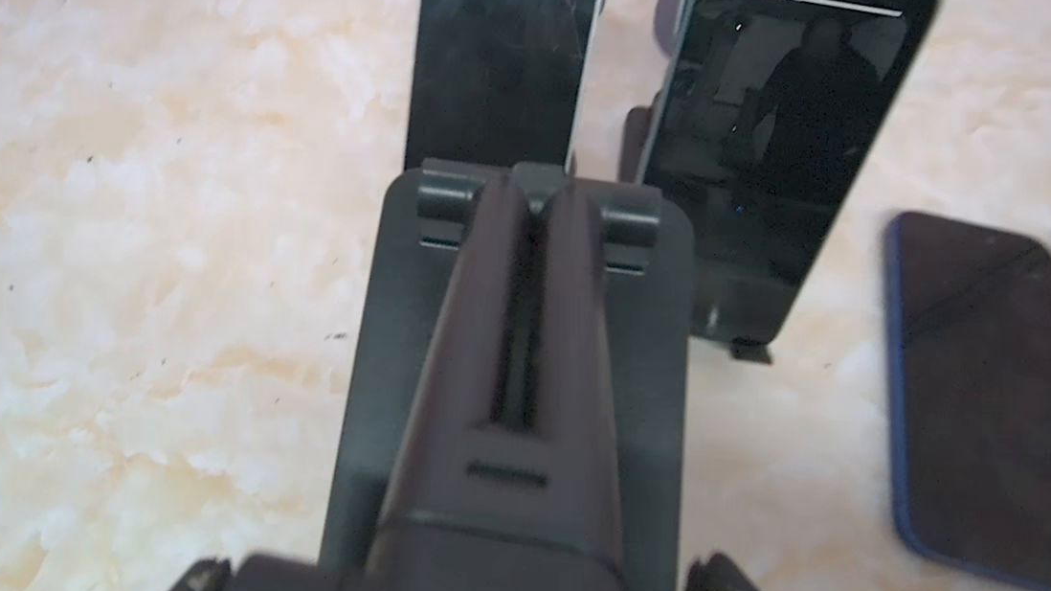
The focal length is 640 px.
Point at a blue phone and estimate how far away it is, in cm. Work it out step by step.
Position in the image: (988, 448)
Edge pixels: (983, 227), (999, 580)
Span in pixels = sqrt((999 - 983)^2 + (580 - 227)^2) = 353 px
Real span: about 14.6 cm
Distance from the camera = focal length * real span / span in pixels = 640 * 14.6 / 353 = 26.5 cm
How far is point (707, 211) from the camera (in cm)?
24.1
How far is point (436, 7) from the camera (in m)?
0.26
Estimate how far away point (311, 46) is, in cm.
38.2
